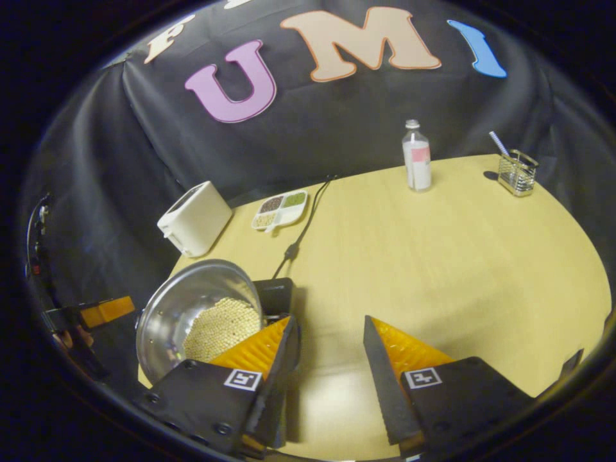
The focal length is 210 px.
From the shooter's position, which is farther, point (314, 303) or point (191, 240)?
point (191, 240)

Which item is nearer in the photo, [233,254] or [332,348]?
[332,348]

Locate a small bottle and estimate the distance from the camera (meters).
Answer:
[417,157], 0.391 meters

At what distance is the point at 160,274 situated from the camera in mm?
571

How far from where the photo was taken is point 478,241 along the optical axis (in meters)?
0.283

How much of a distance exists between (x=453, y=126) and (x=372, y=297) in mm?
640

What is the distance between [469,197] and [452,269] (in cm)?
24.5

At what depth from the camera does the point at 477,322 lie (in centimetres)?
18.6

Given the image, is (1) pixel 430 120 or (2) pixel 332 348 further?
(1) pixel 430 120

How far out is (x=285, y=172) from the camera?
668 millimetres

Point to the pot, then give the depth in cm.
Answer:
(194, 308), 32.6 cm

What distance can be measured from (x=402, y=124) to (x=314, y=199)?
1.253 feet

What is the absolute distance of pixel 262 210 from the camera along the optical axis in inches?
24.62

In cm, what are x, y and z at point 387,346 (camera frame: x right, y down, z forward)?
(4.4, 7.4, 9.3)

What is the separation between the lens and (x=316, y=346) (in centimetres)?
26.5

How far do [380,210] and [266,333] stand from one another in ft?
1.370

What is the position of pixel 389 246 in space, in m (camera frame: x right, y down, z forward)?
(0.153, 0.032, 0.366)

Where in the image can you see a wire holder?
(518, 172)

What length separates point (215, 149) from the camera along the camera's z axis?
2.017 ft

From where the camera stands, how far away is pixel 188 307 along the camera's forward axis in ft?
1.062
